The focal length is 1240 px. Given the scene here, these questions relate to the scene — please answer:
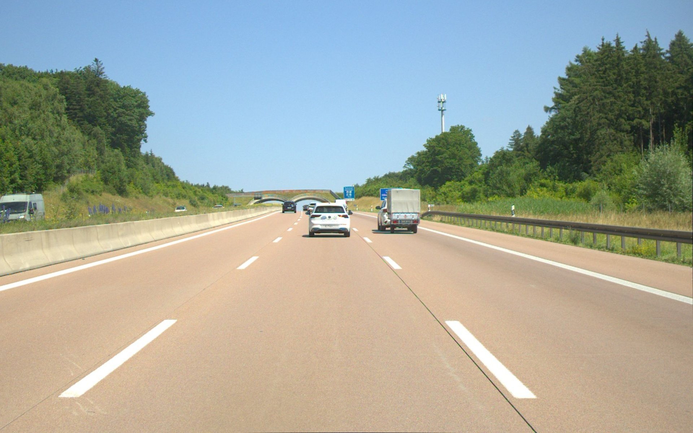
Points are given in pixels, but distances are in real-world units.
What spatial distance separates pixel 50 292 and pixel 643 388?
40.4ft

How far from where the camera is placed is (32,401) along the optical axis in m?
9.36

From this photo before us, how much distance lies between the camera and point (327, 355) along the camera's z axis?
12.1 metres

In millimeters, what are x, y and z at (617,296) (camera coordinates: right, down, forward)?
(4292, 1309, 19401)

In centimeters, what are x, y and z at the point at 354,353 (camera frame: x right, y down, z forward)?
(10, 140, 1232)

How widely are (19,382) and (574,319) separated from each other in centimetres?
793

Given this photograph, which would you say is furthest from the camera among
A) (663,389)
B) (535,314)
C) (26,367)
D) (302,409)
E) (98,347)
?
(535,314)

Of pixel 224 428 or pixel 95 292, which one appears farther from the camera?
pixel 95 292

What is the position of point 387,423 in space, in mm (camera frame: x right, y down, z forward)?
(295, 1429, 8401)

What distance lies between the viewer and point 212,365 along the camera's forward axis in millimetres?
11305

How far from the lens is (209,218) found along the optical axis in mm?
64679

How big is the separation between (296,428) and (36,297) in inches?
459

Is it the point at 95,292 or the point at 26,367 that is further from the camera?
the point at 95,292

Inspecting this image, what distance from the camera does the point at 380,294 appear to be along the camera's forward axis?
19583 mm

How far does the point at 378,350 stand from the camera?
12548 mm

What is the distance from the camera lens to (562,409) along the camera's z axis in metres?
9.03

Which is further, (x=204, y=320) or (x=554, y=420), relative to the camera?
(x=204, y=320)

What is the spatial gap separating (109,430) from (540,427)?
9.43ft

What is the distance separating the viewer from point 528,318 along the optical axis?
15.9 metres

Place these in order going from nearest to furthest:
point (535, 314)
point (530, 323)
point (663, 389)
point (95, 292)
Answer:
1. point (663, 389)
2. point (530, 323)
3. point (535, 314)
4. point (95, 292)

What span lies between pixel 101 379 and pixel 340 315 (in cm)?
611

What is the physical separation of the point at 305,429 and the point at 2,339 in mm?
6279

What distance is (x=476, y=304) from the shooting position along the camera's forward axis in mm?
18031
